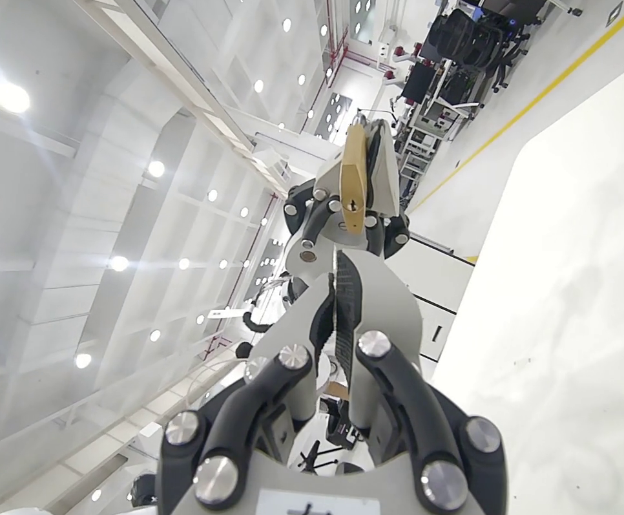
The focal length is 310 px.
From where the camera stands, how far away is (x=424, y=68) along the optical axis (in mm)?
4294

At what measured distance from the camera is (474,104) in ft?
13.60

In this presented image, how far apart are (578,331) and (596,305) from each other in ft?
0.09

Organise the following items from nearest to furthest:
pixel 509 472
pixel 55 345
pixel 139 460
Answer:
pixel 509 472, pixel 55 345, pixel 139 460

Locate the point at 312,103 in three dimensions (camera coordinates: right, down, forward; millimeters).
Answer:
(63, -3056, 6244)

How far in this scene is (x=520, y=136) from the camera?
2.52m

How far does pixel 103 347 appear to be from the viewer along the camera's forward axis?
3738 millimetres

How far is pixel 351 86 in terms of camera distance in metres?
6.13

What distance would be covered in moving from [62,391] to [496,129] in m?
5.60

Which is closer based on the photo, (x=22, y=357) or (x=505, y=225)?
(x=505, y=225)

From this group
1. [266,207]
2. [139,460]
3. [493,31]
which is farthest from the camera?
[266,207]

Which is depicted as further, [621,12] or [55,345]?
[55,345]

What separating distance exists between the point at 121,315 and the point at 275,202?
12.031ft

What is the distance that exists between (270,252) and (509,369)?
618.3cm

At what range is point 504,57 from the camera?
11.517ft

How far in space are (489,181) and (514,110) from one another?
80.0 cm

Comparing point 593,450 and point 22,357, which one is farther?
point 22,357

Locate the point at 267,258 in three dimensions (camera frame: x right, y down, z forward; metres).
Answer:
(-0.854, 0.023, 6.427)

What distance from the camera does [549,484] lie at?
21.7cm

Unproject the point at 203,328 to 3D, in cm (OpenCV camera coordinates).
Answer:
(-200.4, 135.8, 582.9)

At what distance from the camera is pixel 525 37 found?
132.30 inches

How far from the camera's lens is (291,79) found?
528.1 cm

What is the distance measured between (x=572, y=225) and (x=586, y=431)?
215mm
